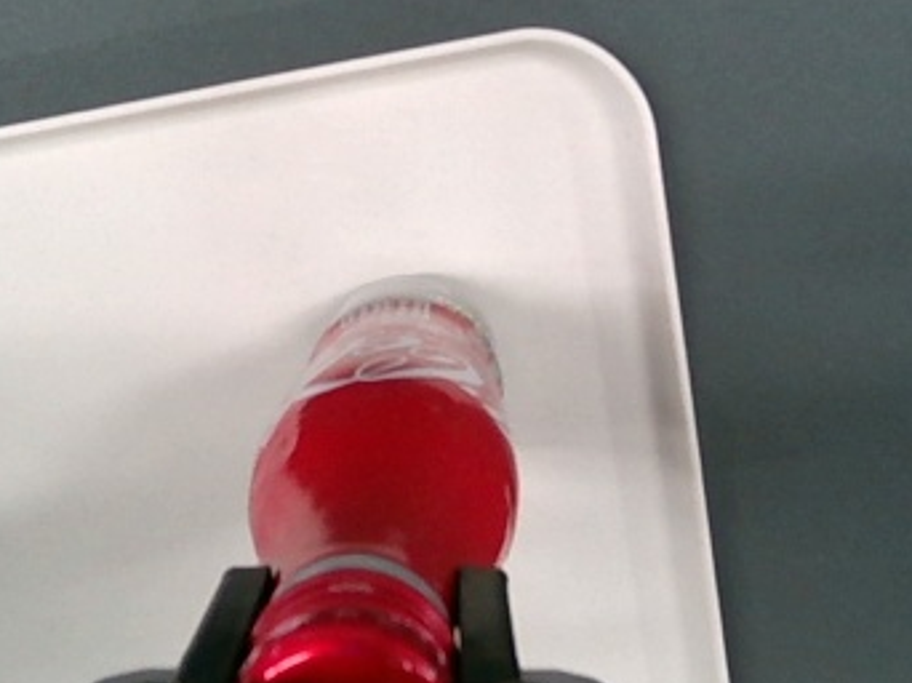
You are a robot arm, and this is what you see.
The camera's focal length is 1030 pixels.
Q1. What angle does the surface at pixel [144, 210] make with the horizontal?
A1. 0°

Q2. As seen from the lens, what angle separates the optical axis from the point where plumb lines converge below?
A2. 16°

